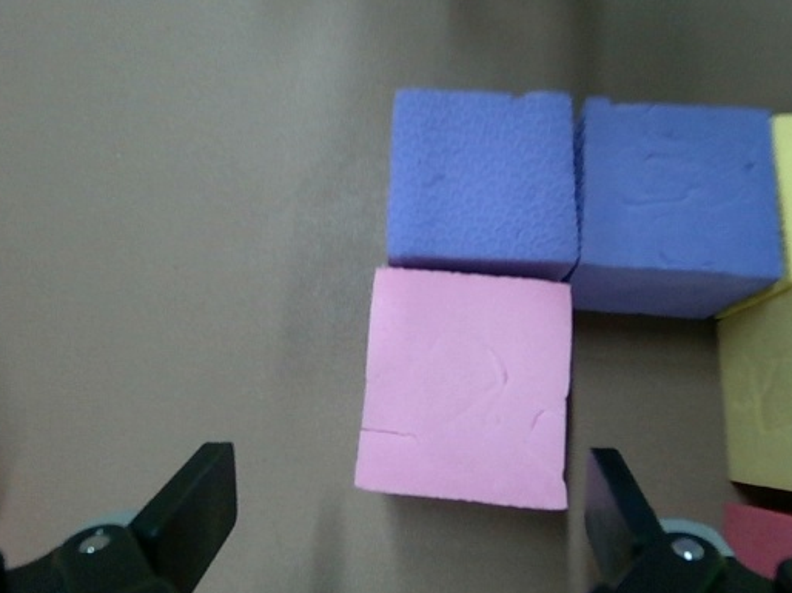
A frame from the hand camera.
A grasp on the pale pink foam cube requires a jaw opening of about 58mm.
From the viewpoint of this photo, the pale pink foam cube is 170mm away.
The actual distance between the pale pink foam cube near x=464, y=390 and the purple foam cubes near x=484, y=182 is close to 64mm.
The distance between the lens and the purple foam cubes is 188mm.
